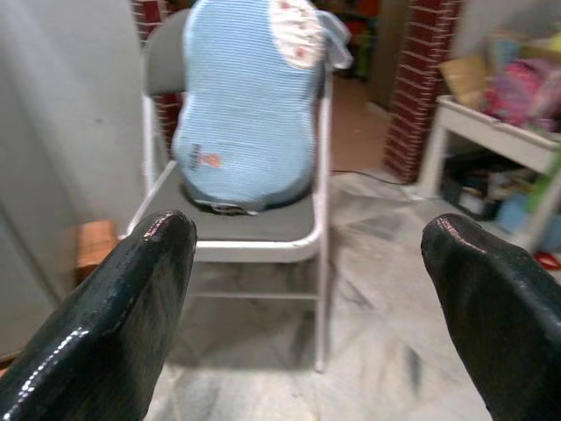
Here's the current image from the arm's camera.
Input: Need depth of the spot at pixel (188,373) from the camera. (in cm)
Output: 88.2 centimeters
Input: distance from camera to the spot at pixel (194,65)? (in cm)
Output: 73.5 centimeters
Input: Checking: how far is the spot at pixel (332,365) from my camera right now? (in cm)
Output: 89.3 centimeters
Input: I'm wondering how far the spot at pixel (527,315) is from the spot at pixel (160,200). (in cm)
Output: 77.8 centimeters
